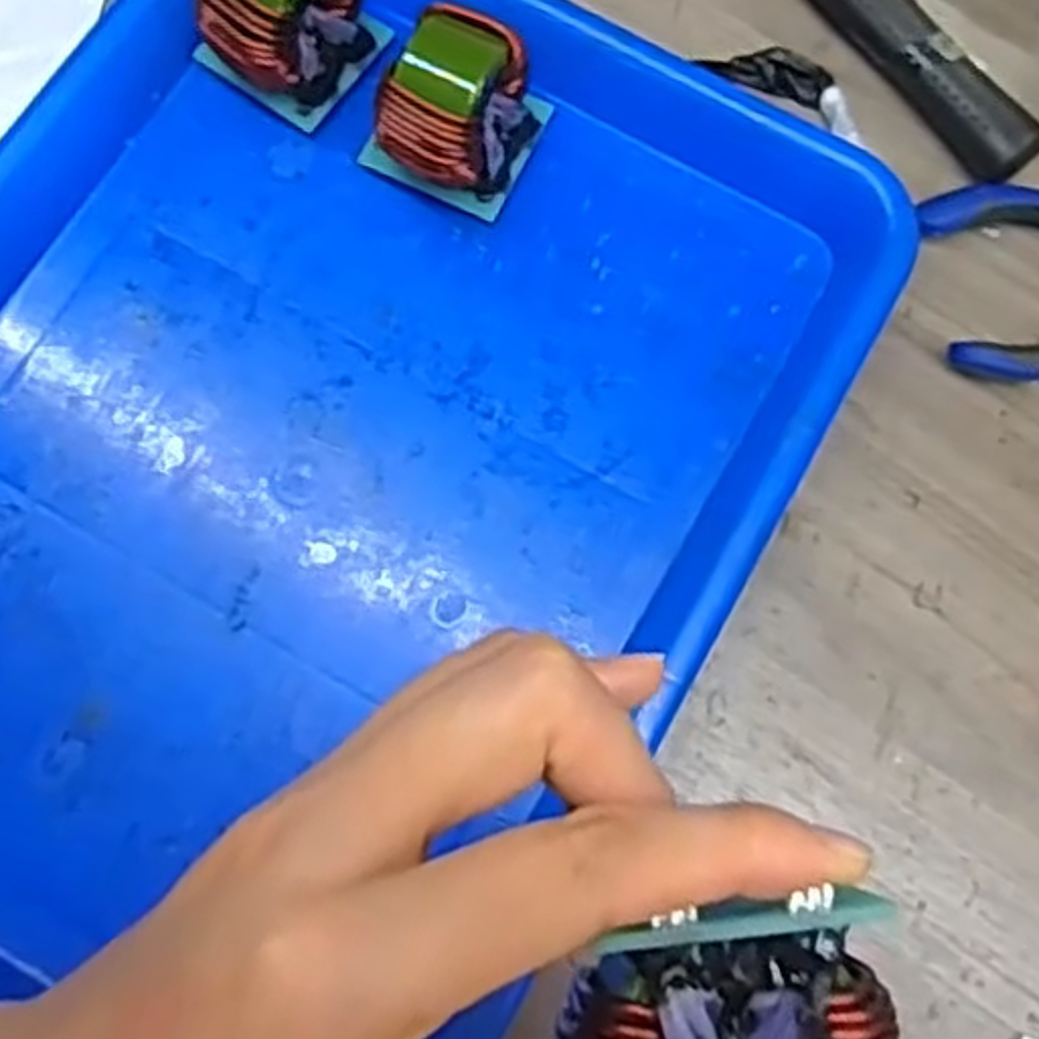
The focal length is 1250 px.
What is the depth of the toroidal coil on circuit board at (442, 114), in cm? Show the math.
Edges: (500, 22), (418, 193)
Real size ≈ 5.7 cm
Apparent size = √((500 - 418)² + (193 - 22)²) = 190 px
Depth = focal length · real size / apparent size = 1250 · 5.7 / 190 = 37.5 cm
